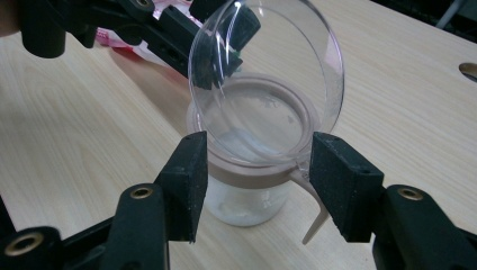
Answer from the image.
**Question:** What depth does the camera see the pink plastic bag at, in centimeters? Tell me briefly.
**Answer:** Around 31.9 centimeters.

